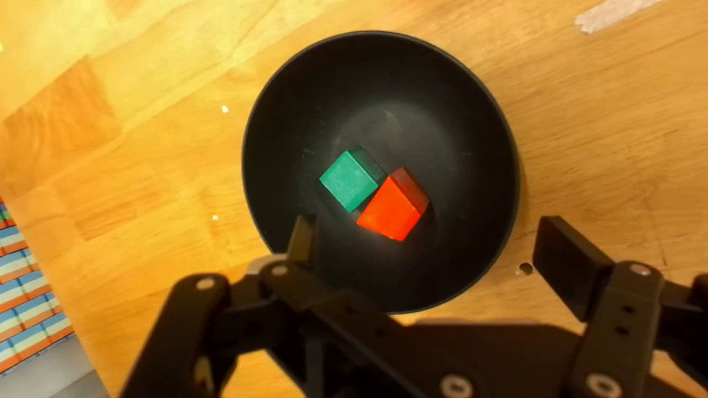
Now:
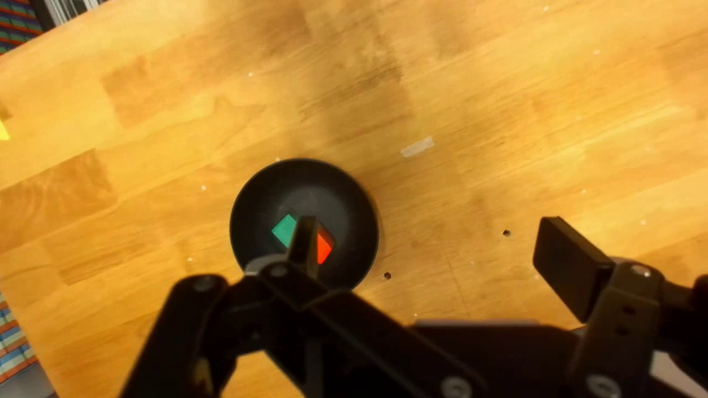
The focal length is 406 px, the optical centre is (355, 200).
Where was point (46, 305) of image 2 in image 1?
[69, 263]
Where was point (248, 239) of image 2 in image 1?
[282, 192]
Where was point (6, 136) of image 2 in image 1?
[1, 46]
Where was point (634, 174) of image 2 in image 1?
out of view
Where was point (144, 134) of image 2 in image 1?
[141, 26]
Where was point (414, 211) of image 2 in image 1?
[593, 149]
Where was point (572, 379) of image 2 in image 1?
on the gripper
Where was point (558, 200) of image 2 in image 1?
out of view
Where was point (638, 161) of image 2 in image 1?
out of view
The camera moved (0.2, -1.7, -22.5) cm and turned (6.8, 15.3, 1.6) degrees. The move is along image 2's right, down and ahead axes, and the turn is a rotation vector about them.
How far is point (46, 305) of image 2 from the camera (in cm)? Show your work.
Same point in image 1: (69, 263)
Lens distortion: small
Without the rotation = (69, 263) rotated by (-6.8, -15.3, -1.6) degrees = (-148, 353)
Shift in x = -148 - 46 = -194 px
Pixels from centre = -148 - 355 = -503 px
Depth = (focal length · move right - pixels from centre · move ahead) / shift = (406 · 0.2 - (-503) · (-22.5)) / (-194) = (81.2 - 11317.5) / (-194) = -11236.3 / (-194) = 57.9 cm
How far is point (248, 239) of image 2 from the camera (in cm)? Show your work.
Same point in image 1: (282, 192)
Lens distortion: small
Without the rotation = (282, 192) rotated by (-6.8, -15.3, -1.6) degrees = (161, 246)
Shift in x = 161 - 248 = -87 px
Pixels from centre = 161 - 355 = -194 px
Depth = (focal length · move right - pixels from centre · move ahead) / shift = (406 · 0.2 - (-194) · (-22.5)) / (-87) = (81.2 - 4365) / (-87) = -4283.8 / (-87) = 49.2 cm
